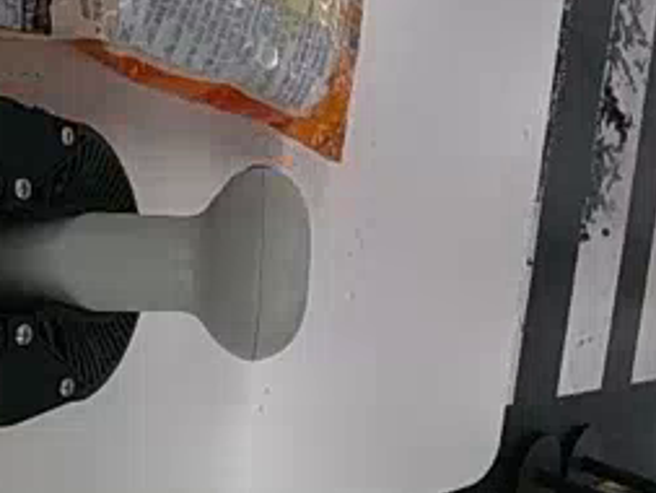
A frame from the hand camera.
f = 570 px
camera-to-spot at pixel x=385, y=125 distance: 394 millimetres
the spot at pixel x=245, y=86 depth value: 266 millimetres
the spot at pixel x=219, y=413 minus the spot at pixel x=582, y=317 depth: -1972 millimetres
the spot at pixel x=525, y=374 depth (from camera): 2045 millimetres
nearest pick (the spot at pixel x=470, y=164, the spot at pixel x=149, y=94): The spot at pixel x=149, y=94
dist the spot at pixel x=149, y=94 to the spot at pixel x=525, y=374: 2011 millimetres
